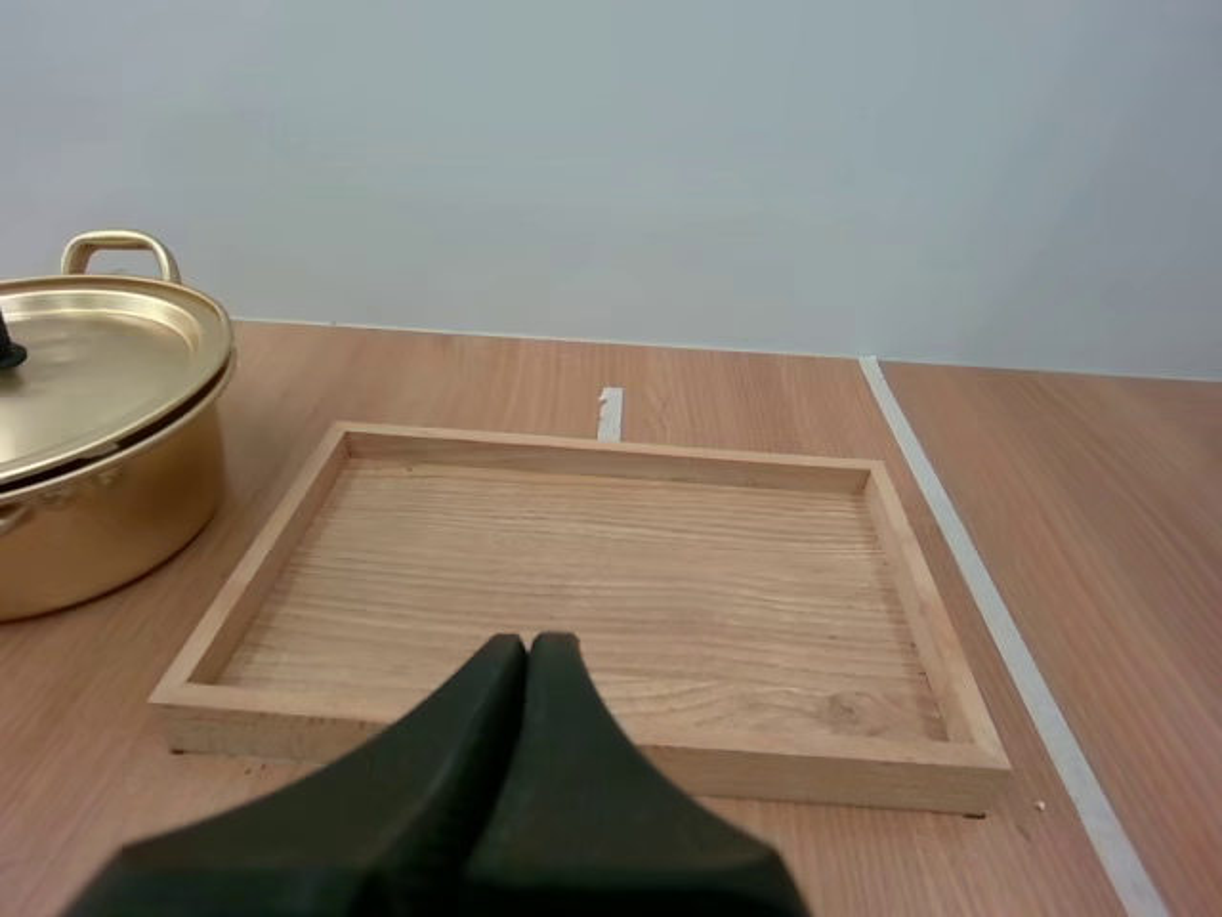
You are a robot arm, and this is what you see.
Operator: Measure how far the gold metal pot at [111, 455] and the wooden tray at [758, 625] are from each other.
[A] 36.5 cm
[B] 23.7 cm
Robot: B
